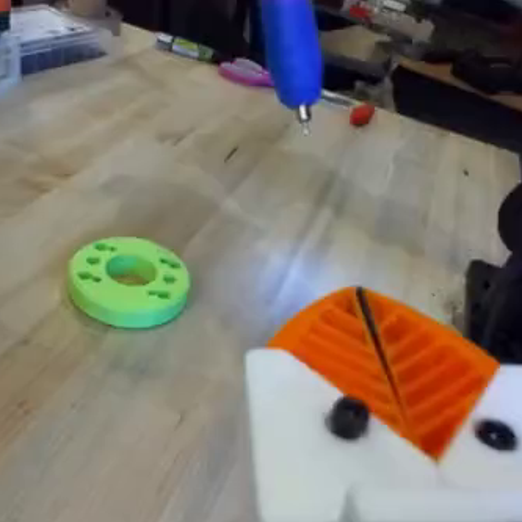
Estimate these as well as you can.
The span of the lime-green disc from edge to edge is 85mm.
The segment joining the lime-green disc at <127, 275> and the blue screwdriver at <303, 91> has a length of 196mm.
